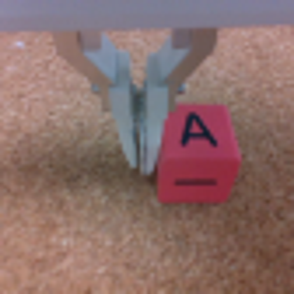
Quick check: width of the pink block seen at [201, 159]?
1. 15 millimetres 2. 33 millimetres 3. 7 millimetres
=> 2
